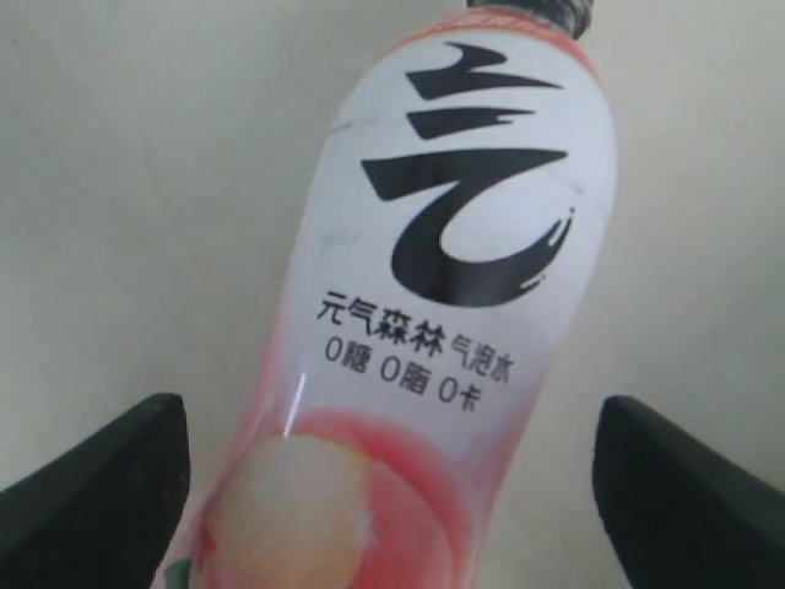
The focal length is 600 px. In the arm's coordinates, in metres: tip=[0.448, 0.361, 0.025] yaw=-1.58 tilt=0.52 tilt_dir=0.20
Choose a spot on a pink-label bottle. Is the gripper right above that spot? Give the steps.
Pink-label bottle: pixel (454, 308)
Spot straight below the gripper: (398, 439)
Offset right in the picture ≈ 0.012 m
Offset up in the picture ≈ 0.024 m
Picture right, in the arm's axes = (cos(yaw), sin(yaw)) = (cos(-1.58), sin(-1.58)) = (-0.009, -1.000)
Picture up, in the arm's axes = (-sin(yaw), cos(yaw)) = (1.000, -0.009)
Move = offset right · picture right + offset up · picture up = 0.012 · (-0.009, -1.000) + 0.024 · (1.000, -0.009) = (0.024, -0.012) m
Target = tip + move = (0.448, 0.361) + (0.024, -0.012) = (0.472, 0.349) m
Distance to move = √(0.024² + (-0.012)²) = 0.027 m
Lined up (within 0.02 m)? 0.027 ≥ 0.02, so no
